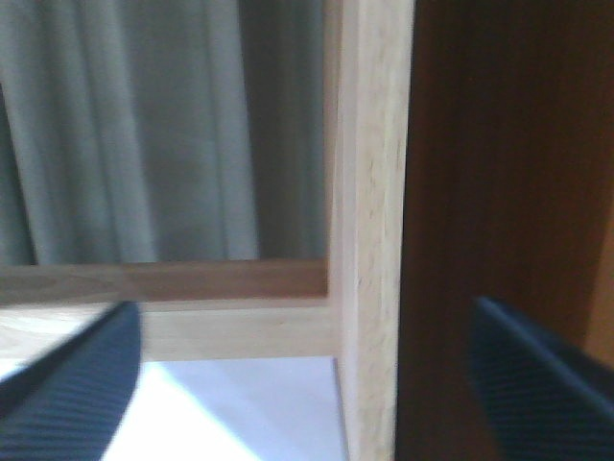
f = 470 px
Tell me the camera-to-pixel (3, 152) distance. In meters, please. Roughly 0.558 metres
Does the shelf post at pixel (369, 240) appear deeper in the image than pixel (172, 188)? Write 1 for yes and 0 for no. 0
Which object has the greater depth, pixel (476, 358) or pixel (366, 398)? Pixel (366, 398)
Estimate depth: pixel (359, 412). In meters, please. Roughly 0.187 metres
